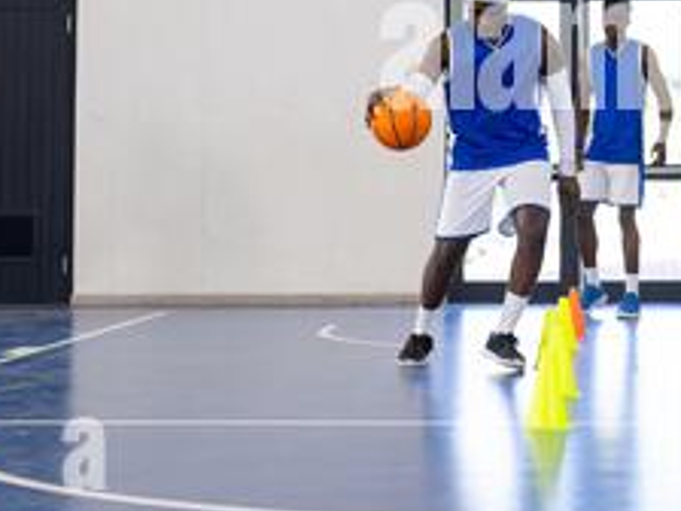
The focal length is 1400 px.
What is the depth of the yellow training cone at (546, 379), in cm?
465.6
